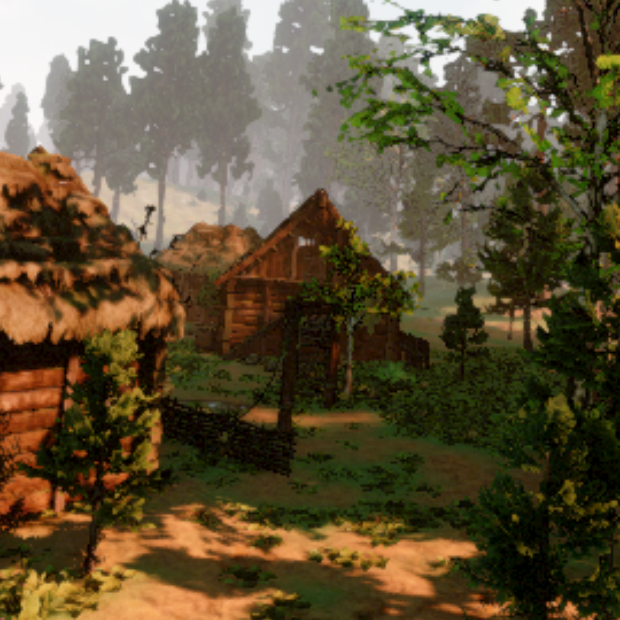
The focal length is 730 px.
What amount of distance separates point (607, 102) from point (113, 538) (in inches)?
434

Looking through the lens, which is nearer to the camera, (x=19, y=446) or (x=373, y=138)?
(x=19, y=446)

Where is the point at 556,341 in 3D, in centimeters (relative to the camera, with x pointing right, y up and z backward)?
(373, -42, -1092)

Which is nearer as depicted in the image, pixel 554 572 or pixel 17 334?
pixel 554 572

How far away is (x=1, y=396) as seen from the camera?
13.0 metres

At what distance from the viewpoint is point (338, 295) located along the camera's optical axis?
2301 centimetres

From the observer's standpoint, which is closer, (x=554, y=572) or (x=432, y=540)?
(x=554, y=572)

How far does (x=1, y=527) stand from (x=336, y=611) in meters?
6.08

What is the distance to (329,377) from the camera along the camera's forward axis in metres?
23.3

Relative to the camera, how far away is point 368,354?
117ft

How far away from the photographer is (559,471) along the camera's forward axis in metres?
8.25

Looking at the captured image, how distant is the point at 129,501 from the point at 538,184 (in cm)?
2373

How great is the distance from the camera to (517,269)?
31224 millimetres

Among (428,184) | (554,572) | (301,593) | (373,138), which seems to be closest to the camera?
(554,572)

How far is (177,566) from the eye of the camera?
489 inches

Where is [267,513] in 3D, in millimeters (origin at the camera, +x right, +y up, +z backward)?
(-808, -4027, -15525)

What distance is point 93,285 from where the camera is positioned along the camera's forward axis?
1385 centimetres

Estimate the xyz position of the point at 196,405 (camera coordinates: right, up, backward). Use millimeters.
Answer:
(-3434, -2805, -23408)

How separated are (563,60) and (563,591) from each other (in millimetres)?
59828

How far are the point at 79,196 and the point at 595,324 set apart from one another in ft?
32.8

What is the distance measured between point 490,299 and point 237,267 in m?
36.6

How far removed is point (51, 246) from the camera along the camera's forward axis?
1360cm

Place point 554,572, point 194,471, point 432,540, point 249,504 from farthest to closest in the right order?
1. point 194,471
2. point 249,504
3. point 432,540
4. point 554,572
